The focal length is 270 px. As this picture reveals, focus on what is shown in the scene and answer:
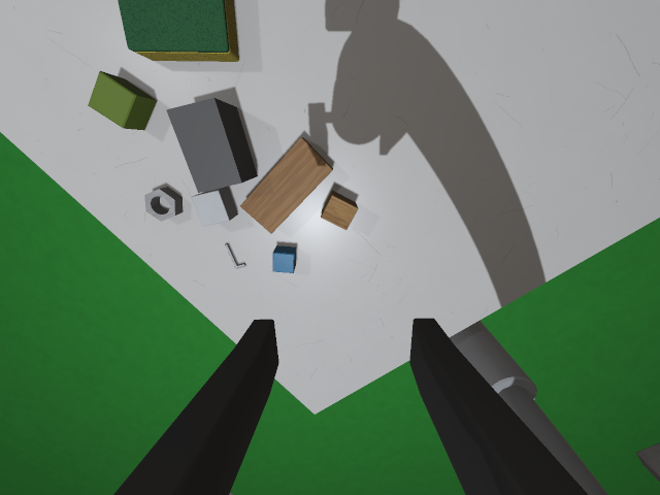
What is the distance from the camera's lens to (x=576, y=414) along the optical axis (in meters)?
1.777

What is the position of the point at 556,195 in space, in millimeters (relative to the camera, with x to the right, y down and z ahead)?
(313, -72, 374)

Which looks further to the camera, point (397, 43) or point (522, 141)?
point (522, 141)

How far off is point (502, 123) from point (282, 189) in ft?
0.955

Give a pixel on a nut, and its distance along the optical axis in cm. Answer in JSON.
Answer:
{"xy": [156, 204], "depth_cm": 37.0}

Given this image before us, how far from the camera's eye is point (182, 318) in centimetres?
152.2

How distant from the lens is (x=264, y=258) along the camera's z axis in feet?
1.337

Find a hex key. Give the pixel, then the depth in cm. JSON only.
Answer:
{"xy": [233, 258], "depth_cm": 40.3}

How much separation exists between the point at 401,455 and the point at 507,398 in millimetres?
1921

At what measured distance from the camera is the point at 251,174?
33.8cm

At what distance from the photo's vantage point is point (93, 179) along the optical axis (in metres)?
0.367

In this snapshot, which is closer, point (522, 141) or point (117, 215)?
point (522, 141)

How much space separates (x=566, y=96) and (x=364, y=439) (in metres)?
2.157

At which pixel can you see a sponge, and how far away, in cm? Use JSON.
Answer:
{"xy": [180, 29], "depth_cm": 27.6}

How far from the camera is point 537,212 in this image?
382 millimetres

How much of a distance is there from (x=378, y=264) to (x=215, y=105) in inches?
11.39

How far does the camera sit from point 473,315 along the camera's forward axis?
442 millimetres

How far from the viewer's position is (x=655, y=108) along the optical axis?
0.336 m

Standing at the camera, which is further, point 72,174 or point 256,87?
point 72,174

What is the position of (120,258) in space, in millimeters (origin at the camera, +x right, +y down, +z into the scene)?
(-1082, 56, 1395)

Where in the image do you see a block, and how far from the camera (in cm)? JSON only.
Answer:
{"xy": [339, 209], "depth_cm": 33.8}
